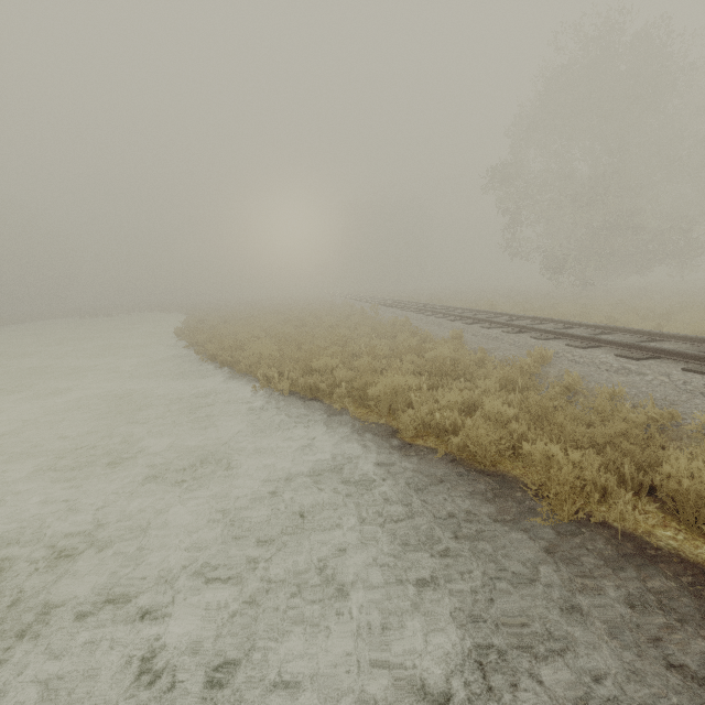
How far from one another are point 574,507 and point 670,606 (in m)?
0.87

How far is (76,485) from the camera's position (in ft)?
17.1

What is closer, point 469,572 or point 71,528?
point 469,572

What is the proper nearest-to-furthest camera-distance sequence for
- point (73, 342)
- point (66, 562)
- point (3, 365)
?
1. point (66, 562)
2. point (3, 365)
3. point (73, 342)

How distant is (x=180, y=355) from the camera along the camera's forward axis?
14008mm

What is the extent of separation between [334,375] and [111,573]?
5073mm

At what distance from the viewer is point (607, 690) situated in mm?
2182

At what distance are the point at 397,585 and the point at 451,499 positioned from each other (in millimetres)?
1259

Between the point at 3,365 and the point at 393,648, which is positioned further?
the point at 3,365

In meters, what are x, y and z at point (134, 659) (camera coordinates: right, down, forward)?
(-1.64, 2.32, 2.66)

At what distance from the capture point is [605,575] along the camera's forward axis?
2.91m

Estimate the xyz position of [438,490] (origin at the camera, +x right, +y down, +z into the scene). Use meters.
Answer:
(1.03, 1.64, 4.19)

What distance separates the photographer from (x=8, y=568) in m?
3.69

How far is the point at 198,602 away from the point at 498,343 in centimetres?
881

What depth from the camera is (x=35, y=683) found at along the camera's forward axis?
255cm

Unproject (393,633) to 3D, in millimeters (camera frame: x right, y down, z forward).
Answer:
(311, 2121, 2656)

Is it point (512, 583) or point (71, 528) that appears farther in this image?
point (71, 528)

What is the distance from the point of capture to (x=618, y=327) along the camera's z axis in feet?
29.2

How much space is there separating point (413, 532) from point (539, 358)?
4.81 metres

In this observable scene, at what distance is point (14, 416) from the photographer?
8562 mm

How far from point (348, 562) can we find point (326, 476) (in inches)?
58.8

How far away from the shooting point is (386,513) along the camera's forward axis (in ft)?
12.8

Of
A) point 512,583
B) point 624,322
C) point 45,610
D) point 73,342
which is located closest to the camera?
point 512,583
